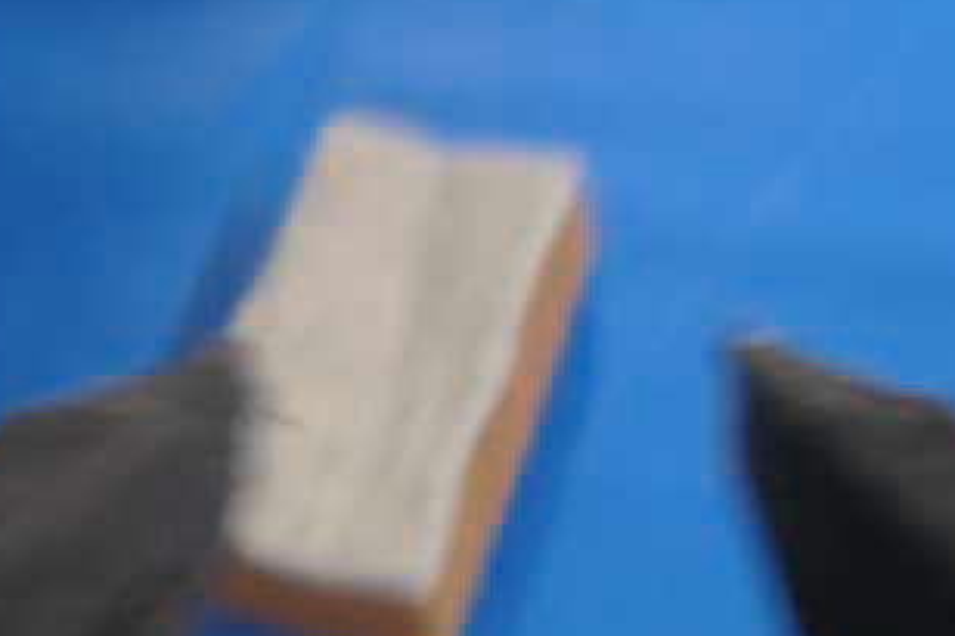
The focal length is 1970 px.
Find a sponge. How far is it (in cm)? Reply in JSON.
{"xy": [407, 383], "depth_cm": 35.0}
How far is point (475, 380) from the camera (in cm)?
35.0
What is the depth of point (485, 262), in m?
0.369
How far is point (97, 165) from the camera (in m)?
0.445
